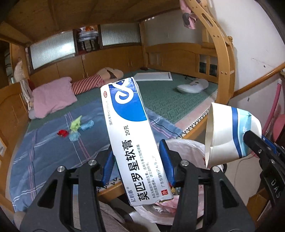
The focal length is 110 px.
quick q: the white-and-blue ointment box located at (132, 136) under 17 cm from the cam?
yes
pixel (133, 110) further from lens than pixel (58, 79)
no
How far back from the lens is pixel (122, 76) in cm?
about 139.2 cm
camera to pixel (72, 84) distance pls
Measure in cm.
about 108.2 cm
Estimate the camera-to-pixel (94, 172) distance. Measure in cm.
about 6.5 cm
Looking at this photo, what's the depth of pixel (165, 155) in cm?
about 8.0 cm
